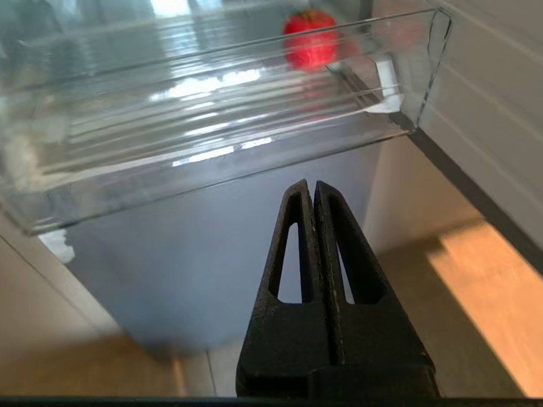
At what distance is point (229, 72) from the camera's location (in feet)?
1.581

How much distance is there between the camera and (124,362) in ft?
3.640

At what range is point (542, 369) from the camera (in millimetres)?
1020

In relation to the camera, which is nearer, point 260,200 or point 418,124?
point 418,124

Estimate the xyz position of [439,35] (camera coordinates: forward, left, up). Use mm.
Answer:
(361, -166, 167)

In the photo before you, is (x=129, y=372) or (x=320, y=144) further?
(x=129, y=372)

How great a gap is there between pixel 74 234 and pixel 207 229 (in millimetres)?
220

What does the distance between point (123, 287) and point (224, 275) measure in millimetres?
209

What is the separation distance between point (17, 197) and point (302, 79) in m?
0.372

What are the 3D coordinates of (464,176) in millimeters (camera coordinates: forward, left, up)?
(416, -221, 32)

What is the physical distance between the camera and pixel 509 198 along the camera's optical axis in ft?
1.188

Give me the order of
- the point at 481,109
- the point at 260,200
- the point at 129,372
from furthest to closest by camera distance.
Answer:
the point at 129,372 → the point at 260,200 → the point at 481,109

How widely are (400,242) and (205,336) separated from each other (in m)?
0.656

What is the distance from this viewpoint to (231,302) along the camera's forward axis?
934 mm

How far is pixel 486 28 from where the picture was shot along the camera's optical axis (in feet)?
1.063

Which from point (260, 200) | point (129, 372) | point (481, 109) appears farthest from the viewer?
point (129, 372)

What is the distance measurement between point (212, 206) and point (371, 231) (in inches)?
21.43

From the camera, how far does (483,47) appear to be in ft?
1.092

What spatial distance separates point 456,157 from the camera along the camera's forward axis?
16.37 inches

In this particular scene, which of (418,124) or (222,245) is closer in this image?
(418,124)

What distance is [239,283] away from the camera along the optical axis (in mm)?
880

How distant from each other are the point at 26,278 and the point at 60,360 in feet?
1.352

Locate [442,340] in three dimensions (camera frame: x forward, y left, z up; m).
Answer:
(1.091, -0.511, -0.410)
